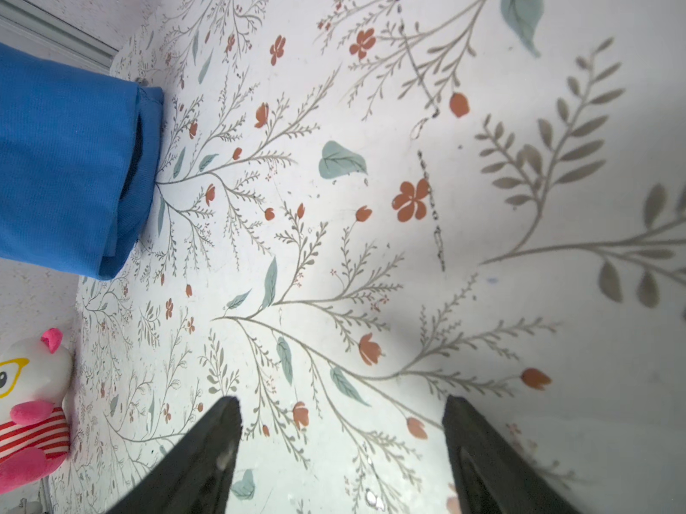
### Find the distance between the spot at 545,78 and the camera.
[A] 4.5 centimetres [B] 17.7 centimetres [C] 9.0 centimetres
[C] 9.0 centimetres

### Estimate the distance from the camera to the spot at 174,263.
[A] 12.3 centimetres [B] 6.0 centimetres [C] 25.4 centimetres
[C] 25.4 centimetres

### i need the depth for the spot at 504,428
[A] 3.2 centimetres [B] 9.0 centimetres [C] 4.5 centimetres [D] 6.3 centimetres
[B] 9.0 centimetres

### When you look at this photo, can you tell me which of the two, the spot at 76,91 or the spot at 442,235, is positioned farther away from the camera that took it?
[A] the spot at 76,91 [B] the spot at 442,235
[A] the spot at 76,91

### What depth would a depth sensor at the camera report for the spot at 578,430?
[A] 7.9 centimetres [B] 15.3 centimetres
[A] 7.9 centimetres

